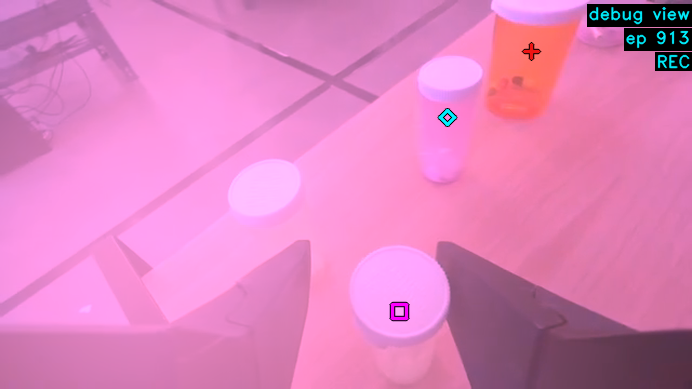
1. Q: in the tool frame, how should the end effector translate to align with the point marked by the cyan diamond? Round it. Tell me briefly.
3 cm right and 4 cm up, roughly.
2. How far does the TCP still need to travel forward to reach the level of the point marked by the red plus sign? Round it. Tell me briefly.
Close to 10 cm.
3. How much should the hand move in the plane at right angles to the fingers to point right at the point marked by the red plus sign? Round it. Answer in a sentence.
Shift it 9 cm right and 7 cm up.
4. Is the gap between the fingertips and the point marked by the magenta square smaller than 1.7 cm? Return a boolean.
False
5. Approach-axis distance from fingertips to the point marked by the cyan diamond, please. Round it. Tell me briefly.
Roughly 6 cm.
